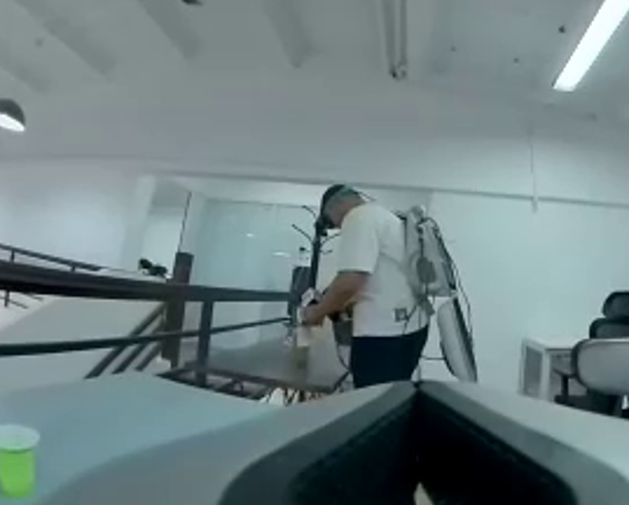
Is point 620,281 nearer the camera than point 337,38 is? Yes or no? yes
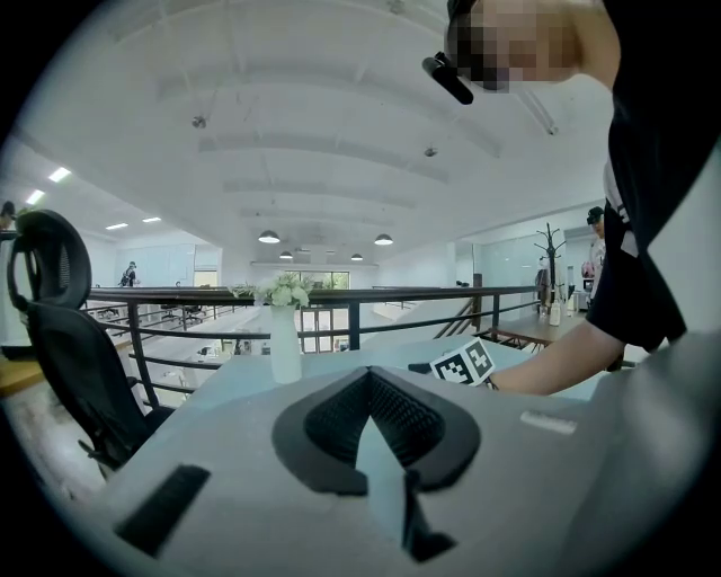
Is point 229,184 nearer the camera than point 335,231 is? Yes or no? yes
